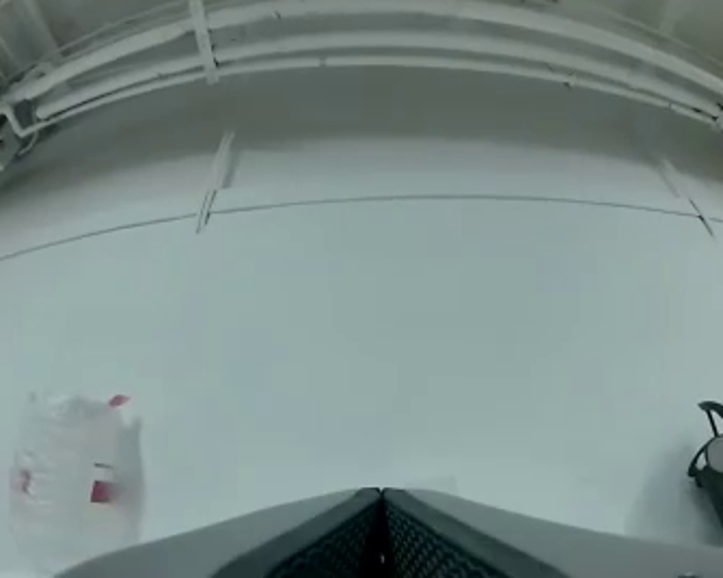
What's the length of the vector from the point at (191, 315) to the point at (147, 223), in feet? -> 2.1 feet
depth of the point at (147, 223)
Give it in feet. -> 4.5 feet
Compute the depth of the point at (346, 158) in camera coordinates. Give it in feet. -> 5.1 feet
From the camera's point of view, is the point at (626, 195) more than 3.1 feet away? Yes or no? -> yes
How far into the scene is the point at (560, 475), counting from the camera, in feet? -> 2.4 feet
